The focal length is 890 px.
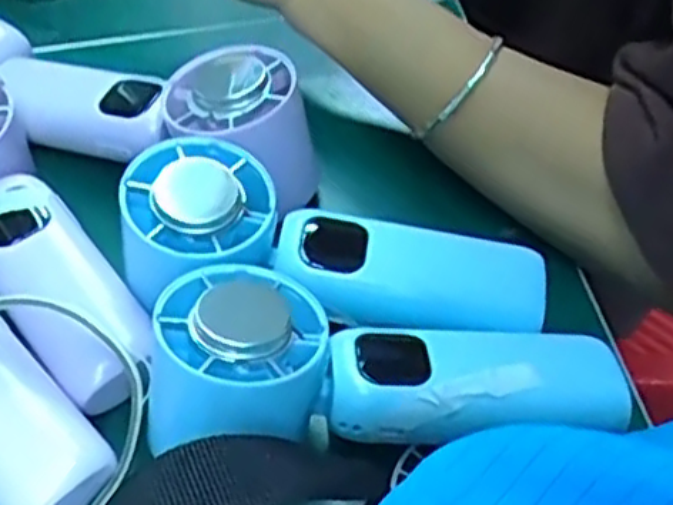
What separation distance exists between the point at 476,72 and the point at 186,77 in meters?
0.11

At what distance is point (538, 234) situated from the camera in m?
0.36

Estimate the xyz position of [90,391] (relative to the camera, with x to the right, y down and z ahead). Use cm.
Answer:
(-8.5, 4.8, 30.7)

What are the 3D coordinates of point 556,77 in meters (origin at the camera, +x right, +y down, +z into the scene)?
(0.085, -0.067, 0.346)

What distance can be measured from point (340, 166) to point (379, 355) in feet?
0.47

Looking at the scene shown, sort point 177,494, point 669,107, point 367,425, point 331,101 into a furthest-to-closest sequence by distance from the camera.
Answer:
1. point 331,101
2. point 669,107
3. point 367,425
4. point 177,494

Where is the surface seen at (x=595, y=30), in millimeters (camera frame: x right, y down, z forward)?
(118, -101, 411)

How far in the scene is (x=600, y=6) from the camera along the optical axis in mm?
393

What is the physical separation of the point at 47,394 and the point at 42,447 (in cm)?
1.8

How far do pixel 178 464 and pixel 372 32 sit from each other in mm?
197

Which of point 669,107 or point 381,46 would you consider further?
point 381,46

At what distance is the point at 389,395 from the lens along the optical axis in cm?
27.9

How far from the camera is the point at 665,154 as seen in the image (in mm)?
312

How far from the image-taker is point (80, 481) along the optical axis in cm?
28.6

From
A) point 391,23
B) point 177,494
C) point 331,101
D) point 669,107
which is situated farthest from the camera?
point 331,101

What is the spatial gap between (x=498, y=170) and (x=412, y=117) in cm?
4.2

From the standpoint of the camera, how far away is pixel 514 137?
13.29 inches

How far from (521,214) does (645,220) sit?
52mm

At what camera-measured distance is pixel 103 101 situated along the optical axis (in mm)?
365

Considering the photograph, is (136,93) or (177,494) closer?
(177,494)

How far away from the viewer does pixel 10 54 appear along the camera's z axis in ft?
1.33

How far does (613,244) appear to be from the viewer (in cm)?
33.4

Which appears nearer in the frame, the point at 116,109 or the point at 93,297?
the point at 93,297
